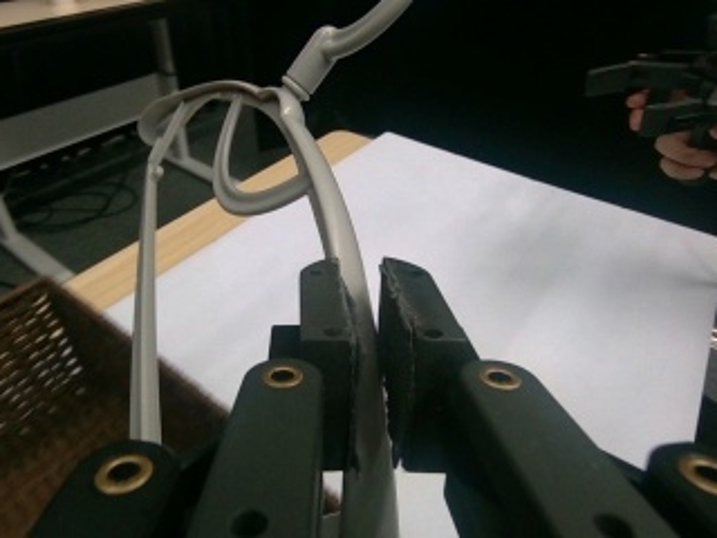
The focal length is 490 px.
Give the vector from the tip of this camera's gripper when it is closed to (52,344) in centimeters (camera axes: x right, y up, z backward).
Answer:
(-24.3, -5.2, -25.1)

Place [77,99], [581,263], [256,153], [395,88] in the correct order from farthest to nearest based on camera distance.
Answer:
[256,153] > [77,99] > [395,88] > [581,263]

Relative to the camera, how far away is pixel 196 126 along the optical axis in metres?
2.39

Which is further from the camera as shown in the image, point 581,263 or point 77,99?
point 77,99

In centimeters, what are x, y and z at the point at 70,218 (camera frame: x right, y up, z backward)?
(-107.9, 19.0, -173.4)

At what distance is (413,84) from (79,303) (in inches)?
45.08

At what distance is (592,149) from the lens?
1027 mm

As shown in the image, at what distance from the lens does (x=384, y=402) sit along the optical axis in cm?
9.6

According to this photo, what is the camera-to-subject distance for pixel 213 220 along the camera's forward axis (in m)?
0.64

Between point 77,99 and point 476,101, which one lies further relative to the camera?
point 77,99

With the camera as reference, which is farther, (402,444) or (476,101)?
(476,101)

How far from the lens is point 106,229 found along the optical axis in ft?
5.60

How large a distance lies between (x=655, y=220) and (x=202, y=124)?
2.21 meters

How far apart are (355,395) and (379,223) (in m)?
0.55

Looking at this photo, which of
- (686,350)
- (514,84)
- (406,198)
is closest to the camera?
(686,350)

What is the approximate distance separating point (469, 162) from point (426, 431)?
735mm

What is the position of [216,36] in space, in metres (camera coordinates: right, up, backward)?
(-0.717, 1.168, -2.389)

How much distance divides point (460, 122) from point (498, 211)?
0.62 m

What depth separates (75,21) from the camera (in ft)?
3.31

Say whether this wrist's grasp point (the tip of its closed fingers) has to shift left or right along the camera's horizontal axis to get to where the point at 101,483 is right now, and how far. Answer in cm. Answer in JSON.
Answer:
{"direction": "left", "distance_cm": 2.9}

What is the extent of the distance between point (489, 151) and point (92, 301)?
3.155 ft

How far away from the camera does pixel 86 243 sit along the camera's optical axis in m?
1.64

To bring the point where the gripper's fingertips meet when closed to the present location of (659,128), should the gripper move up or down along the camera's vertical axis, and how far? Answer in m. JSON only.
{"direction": "up", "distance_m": 0.116}

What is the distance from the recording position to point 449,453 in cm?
7.9

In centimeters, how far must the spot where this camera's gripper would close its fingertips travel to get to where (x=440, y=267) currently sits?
46.8

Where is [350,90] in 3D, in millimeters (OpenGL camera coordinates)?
(-26, 543, -1484)

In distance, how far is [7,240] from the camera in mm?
1521
